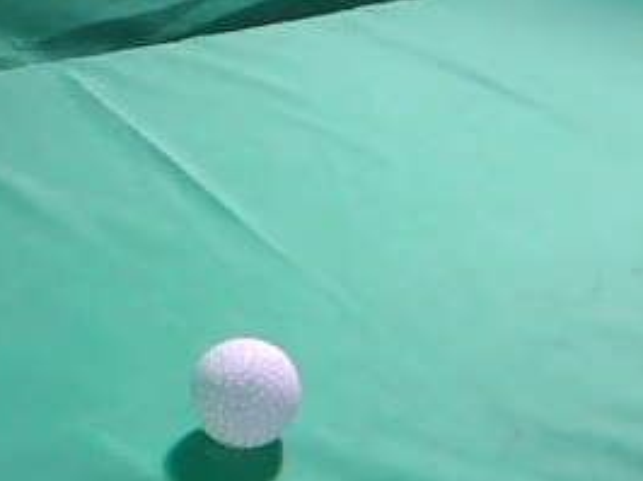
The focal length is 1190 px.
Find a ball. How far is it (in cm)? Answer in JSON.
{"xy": [245, 378], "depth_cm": 41.3}
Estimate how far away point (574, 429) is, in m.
0.449
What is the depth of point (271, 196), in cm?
60.7
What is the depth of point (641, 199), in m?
0.609
